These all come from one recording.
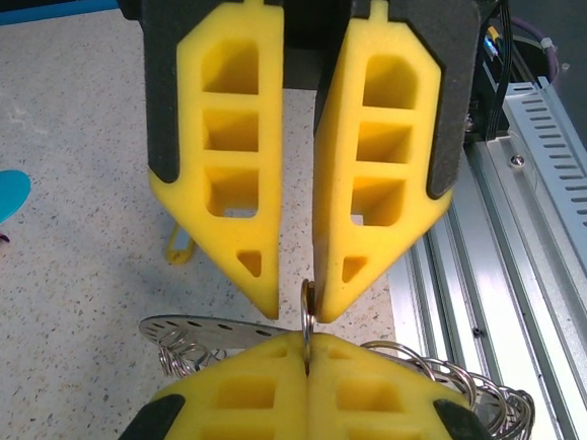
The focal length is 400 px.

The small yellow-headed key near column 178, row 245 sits 12.4in from the camera.
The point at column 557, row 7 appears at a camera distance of 16.4in.
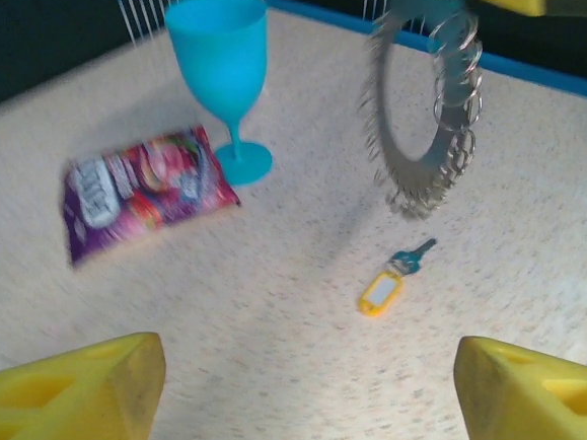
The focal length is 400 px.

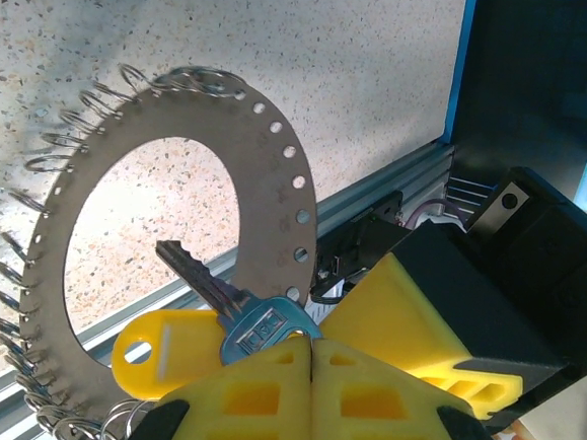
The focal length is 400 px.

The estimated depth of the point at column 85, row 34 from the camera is 7.5in.
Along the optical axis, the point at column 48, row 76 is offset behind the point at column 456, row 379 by 3.3in.
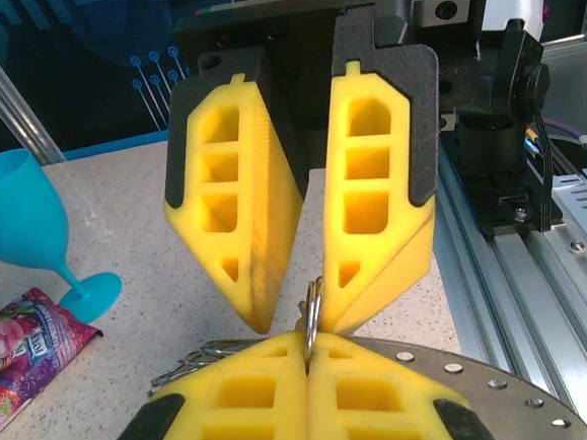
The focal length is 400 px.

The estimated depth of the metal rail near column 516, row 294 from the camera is 12.1in.
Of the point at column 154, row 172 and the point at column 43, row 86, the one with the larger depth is the point at column 43, row 86.
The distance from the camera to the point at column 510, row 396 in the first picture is 8.3in.
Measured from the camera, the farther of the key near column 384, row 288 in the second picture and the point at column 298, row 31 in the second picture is the point at column 298, row 31 in the second picture.
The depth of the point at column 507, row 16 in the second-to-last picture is 22.3in.
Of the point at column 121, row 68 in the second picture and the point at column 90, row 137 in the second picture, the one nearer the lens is the point at column 90, row 137 in the second picture.
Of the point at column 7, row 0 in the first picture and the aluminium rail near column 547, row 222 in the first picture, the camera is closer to the aluminium rail near column 547, row 222 in the first picture.
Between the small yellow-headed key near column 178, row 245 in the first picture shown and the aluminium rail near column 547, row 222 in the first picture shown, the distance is 10.8in.
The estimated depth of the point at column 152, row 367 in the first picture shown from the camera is 10.4in.
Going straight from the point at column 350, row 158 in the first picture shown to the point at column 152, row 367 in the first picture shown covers 9.5in.
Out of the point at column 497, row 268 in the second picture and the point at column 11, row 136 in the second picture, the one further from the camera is the point at column 11, row 136 in the second picture.
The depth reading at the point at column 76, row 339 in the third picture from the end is 12.5in.
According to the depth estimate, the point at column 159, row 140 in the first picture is 3.0in from the camera.
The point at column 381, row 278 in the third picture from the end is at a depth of 13.5in.
